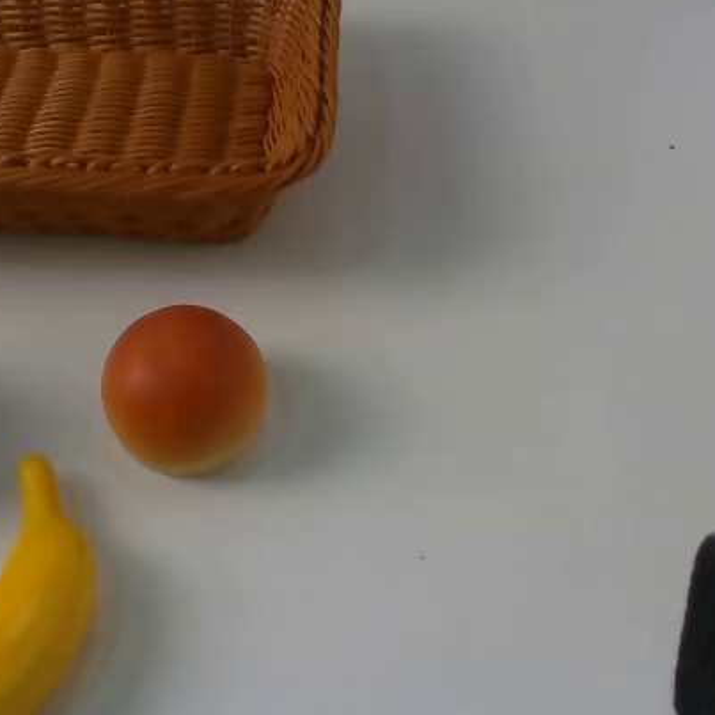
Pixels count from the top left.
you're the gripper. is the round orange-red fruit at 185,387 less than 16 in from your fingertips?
yes
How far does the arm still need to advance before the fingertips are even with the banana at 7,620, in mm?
190 mm
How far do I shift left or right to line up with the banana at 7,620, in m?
left: 0.070 m
